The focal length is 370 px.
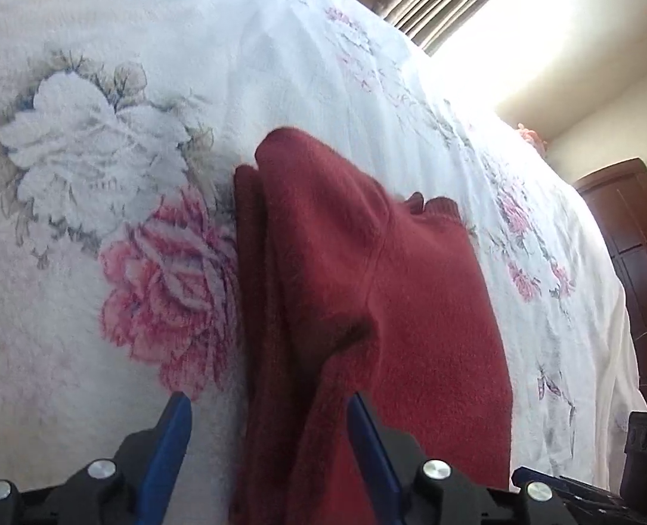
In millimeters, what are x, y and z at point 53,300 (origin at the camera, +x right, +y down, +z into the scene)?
(-121, 13, 132)

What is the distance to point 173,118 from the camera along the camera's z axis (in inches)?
9.95

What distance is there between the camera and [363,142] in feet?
1.502

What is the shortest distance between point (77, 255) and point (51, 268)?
1.6 centimetres

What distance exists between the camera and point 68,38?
0.224 m

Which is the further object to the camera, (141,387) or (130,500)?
(141,387)

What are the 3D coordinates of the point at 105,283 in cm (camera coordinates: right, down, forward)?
(-10.5, 0.8, 15.4)

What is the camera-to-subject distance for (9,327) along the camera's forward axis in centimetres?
11.2

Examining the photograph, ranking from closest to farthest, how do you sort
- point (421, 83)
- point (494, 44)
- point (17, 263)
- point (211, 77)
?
point (17, 263)
point (211, 77)
point (421, 83)
point (494, 44)

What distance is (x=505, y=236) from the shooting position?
2.114 feet

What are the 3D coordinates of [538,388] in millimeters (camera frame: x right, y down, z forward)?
(321, 167, 445)

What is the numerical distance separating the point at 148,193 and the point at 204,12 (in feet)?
1.239

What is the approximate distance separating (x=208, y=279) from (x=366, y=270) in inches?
3.59

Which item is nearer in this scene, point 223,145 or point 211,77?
point 223,145

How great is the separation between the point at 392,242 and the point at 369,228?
0.027m

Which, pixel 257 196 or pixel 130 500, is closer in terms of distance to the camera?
pixel 130 500

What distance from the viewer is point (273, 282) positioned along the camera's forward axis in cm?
19.7

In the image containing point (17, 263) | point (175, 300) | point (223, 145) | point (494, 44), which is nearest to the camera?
point (17, 263)

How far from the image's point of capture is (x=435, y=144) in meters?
0.644

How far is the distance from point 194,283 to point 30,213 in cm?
9.9

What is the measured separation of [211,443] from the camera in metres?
0.149

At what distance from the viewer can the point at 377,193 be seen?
0.895 feet

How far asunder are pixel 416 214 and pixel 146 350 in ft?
1.021
